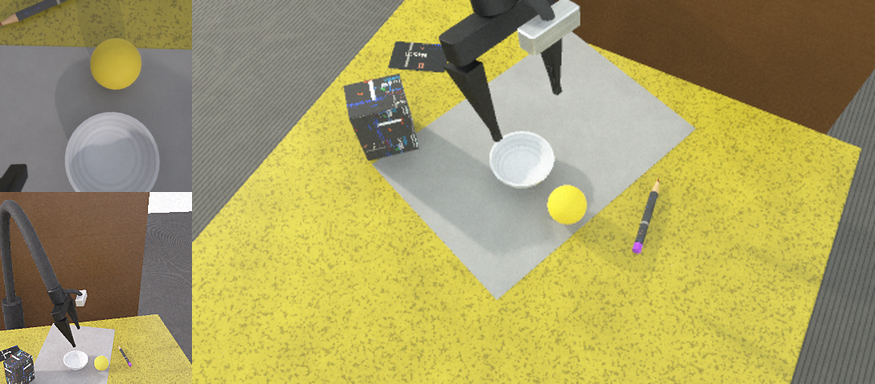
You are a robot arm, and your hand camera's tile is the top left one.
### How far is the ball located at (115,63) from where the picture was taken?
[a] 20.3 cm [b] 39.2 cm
a

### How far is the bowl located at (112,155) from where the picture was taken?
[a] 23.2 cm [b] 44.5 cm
a

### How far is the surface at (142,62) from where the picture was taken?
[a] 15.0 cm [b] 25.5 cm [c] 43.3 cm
b

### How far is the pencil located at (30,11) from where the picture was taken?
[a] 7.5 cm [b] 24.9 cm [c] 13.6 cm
b

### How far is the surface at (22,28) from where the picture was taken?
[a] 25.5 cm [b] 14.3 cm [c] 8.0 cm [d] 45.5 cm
a

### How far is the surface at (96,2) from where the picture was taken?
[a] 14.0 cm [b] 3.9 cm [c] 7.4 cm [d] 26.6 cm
d

